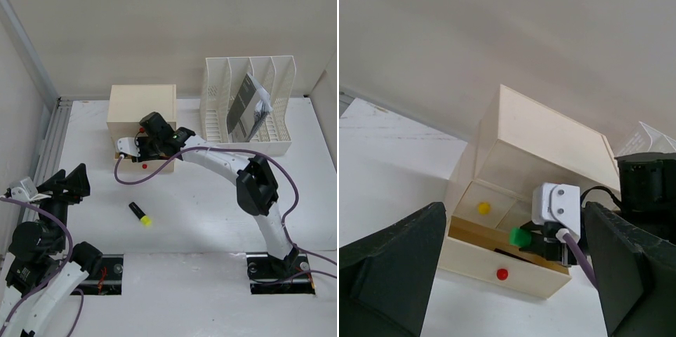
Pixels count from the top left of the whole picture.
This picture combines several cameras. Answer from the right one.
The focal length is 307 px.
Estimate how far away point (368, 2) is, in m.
0.597
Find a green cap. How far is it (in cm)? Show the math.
Position in the image: (519, 237)
Endpoints: (509, 237), (531, 237)
Apparent span = 531 − 509 = 22 px
Actual span ≈ 3.2 cm
Distance = focal length × actual span ÷ apparent span = 307 × 3.2 ÷ 22 = 44.7 cm
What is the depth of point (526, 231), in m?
0.448
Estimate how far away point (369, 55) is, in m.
0.660
